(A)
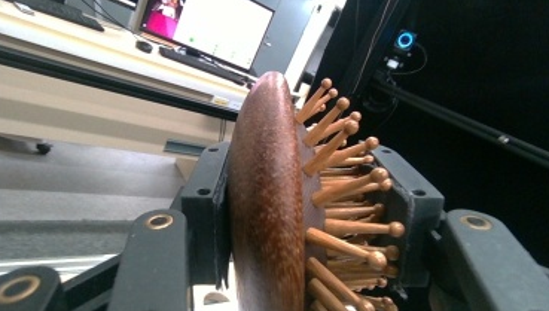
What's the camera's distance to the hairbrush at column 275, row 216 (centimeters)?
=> 7.1 centimeters
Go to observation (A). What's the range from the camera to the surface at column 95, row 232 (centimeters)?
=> 134.2 centimeters
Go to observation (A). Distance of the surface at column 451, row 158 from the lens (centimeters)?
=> 121.8 centimeters
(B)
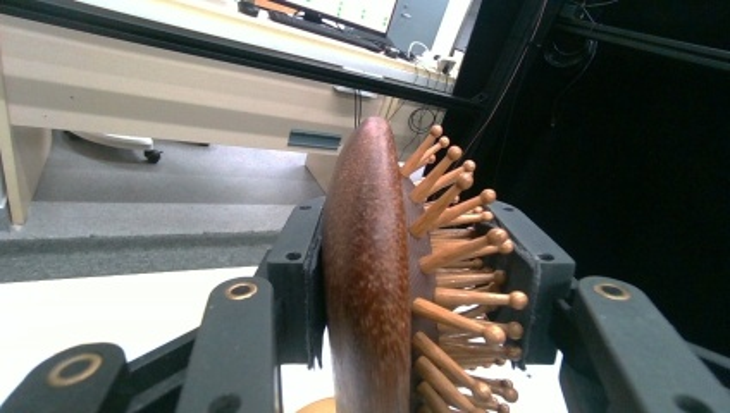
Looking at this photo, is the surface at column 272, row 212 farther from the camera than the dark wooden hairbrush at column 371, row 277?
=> yes
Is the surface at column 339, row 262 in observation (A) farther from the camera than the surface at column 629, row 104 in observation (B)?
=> no
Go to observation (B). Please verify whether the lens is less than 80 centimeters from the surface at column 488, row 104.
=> no
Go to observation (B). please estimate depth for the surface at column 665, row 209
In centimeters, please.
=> 101.5 centimeters
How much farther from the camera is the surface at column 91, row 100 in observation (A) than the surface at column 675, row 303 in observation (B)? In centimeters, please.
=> 21.6 centimeters
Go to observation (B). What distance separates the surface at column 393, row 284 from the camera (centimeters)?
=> 6.9 centimeters
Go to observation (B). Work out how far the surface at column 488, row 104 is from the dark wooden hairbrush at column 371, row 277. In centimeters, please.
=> 131.1 centimeters
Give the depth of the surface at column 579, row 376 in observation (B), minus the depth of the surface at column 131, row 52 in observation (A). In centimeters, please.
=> -114.7 centimeters
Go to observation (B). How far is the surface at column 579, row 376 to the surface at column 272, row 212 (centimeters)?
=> 161.5 centimeters
